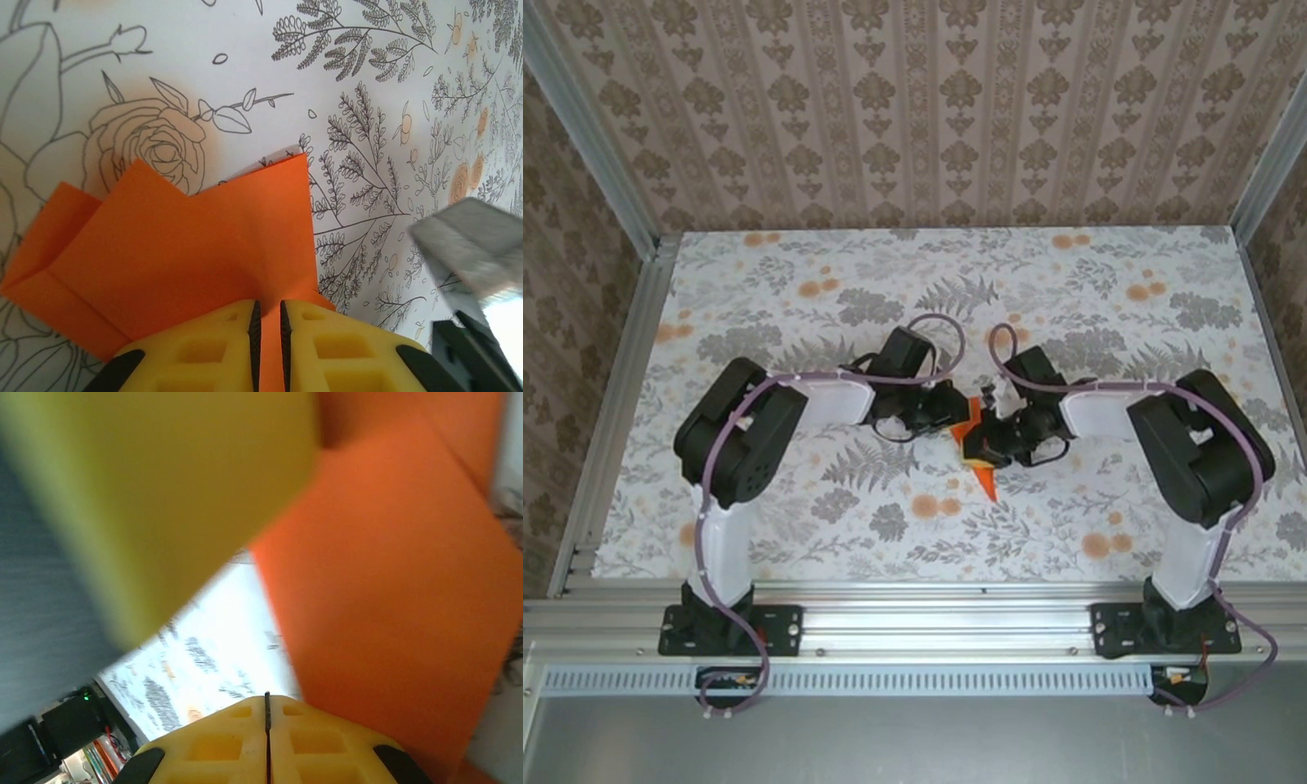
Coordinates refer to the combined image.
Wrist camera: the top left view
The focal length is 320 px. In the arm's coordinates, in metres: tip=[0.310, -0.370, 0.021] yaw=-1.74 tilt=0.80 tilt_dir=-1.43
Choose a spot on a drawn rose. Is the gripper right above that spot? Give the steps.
Drawn rose: pixel (156, 139)
Spot straight below the gripper: (263, 309)
Error right in the image ≈ -0.028 m
Error up in the image ≈ 0.052 m
Image right, in the arm's axes = (cos(yaw), sin(yaw)) = (cos(-1.74), sin(-1.74)) = (-0.168, -0.986)
Image up, in the arm's axes = (-sin(yaw), cos(yaw)) = (0.986, -0.168)
Move = error right × image right + error up × image up = -0.028 × (-0.168, -0.986) + 0.052 × (0.986, -0.168) = (0.056, 0.019) m
Goal = tip + move = (0.310, -0.370) + (0.056, 0.019) = (0.366, -0.351) m
Distance to move = √(0.056² + 0.019²) = 0.059 m
Lined up (within 0.02 m)? 0.059 ≥ 0.02, so no
